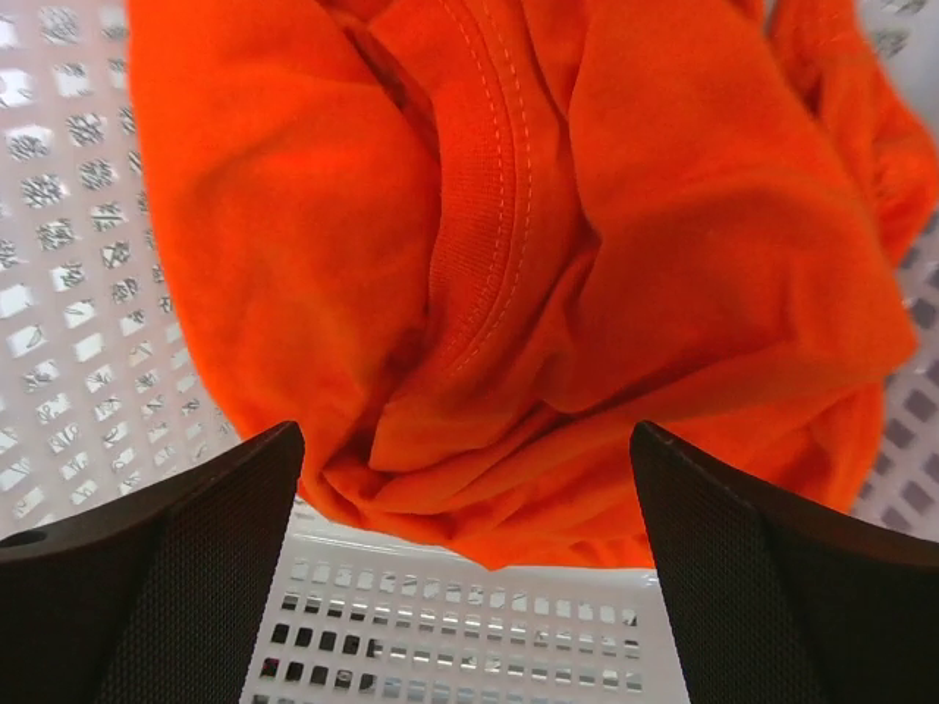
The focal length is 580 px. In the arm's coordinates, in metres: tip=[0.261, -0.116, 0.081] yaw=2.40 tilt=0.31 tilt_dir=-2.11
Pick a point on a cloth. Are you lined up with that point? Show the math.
Cloth: pixel (474, 235)
Where the gripper would land: (467, 411)
Offset right in the image ~ 0.002 m
Offset up in the image ~ 0.048 m
Image right, in the arm's axes = (cos(yaw), sin(yaw)) = (cos(2.40), sin(2.40)) = (-0.737, 0.675)
Image up, in the arm's axes = (-sin(yaw), cos(yaw)) = (-0.675, -0.737)
Move = offset right * image right + offset up * image up = 0.002 * (-0.737, 0.675) + 0.048 * (-0.675, -0.737) = (-0.034, -0.034) m
Goal = tip + move = (0.261, -0.116) + (-0.034, -0.034) = (0.227, -0.150) m
Distance to move = sqrt((-0.034)**2 + (-0.034)**2) = 0.048 m
Lined up (within 0.02 m)? 0.048 >= 0.02, so no
